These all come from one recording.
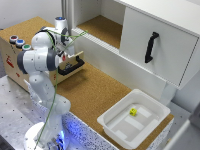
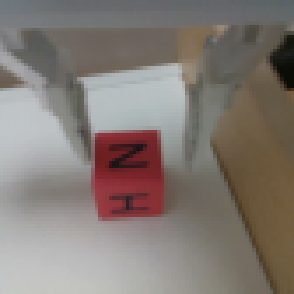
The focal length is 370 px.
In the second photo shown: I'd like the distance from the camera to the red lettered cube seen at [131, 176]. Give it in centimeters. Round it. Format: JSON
{"value_cm": 18}
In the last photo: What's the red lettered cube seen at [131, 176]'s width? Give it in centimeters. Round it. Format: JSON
{"value_cm": 3}
